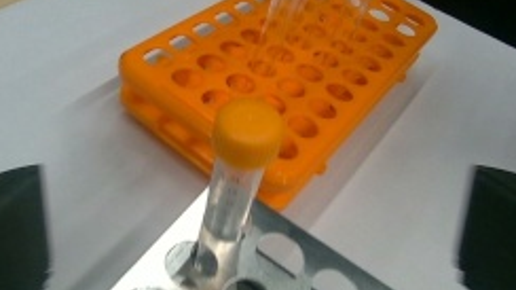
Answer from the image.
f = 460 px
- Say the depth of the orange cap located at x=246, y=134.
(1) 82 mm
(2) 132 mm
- 2
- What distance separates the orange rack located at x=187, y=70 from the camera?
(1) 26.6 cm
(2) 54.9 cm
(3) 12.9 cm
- 1
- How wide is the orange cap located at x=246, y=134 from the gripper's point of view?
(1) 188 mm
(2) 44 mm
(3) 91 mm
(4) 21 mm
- 4
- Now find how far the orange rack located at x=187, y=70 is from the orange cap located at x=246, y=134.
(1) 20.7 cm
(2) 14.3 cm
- 2
